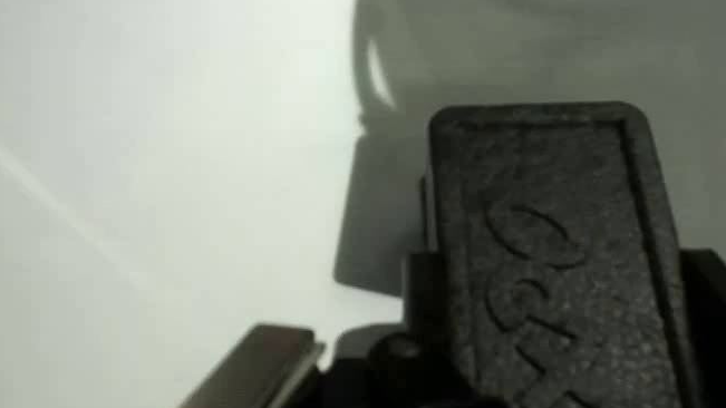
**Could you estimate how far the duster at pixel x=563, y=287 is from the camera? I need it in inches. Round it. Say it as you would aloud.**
six inches

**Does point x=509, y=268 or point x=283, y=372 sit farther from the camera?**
point x=509, y=268

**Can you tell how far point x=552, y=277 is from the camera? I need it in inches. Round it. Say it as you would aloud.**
six inches

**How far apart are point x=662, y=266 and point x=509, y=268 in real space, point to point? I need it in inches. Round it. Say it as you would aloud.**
one inch

